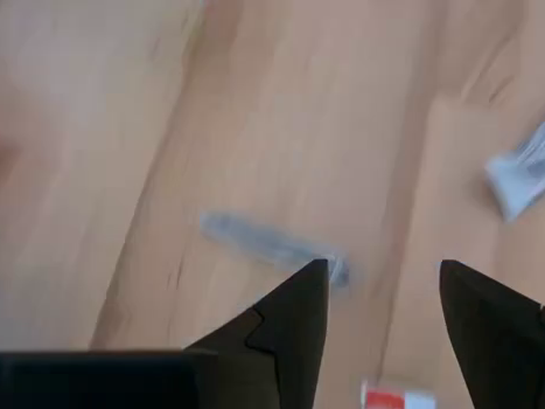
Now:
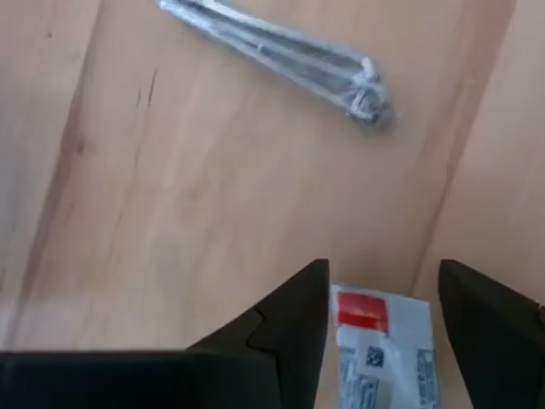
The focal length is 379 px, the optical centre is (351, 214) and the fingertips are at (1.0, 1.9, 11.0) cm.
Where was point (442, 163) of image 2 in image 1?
[385, 300]
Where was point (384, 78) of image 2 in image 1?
[343, 255]
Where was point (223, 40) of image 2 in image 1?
[239, 243]
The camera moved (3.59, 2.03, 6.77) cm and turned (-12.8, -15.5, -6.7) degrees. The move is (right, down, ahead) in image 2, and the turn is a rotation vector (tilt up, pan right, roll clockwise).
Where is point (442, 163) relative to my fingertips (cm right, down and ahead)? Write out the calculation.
Same point in image 1: (385, 300)
Lens distortion: small
Corrected for the turn = (385, 300) rotated by (12.8, 15.5, 6.7) degrees = (485, 226)
Disparity in y = 226 − 163 = 63 px
Pixels from centre = 226 − 214 = 12 px
Depth = (focal length × move down − pixels from centre × move ahead) / disparity = (379 × 2.03 − 12 × 6.77) / 63 = (769.37 − 81.24) / 63 = 688.13 / 63 = 10.9 cm
Right of the camera = (x − centre x) × depth / focal length = (442 − 351) × 10.9 / 379 = 2.6 cm
Down from the camera = (y − centre y) × depth / focal length = (163 − 214) × 10.9 / 379 = -1.5 cm
Offset = (right, down, depth) − fingertips = (2.6, -1.5, 10.9) − (1.0, 1.9, 11.0) = (1.6, -3.4, -0.1) cm
Would closing now pinch that exact spot? no
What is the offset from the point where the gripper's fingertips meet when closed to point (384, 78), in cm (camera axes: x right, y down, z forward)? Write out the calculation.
Same point in image 1: (343, 255)
Lens distortion: small
Corrected for the turn = (343, 255) rotated by (12.8, 15.5, 6.7) degrees = (448, 175)
Disparity in y = 175 − 78 = 97 px
Pixels from centre = 175 − 214 = -39 px
Depth = (focal length × move down − pixels from centre × move ahead) / disparity = (379 × 2.03 − (-39) × 6.77) / 97 = (769.37 − (-264.03)) / 97 = 1033.4 / 97 = 10.7 cm
Right of the camera = (x − centre x) × depth / focal length = (384 − 351) × 10.7 / 379 = 0.9 cm
Down from the camera = (y − centre y) × depth / focal length = (78 − 214) × 10.7 / 379 = -3.8 cm
Offset = (right, down, depth) − fingertips = (0.9, -3.8, 10.7) − (1.0, 1.9, 11.0) = (-0.1, -5.7, -0.3) cm
Would closing now pinch that exact spot? no
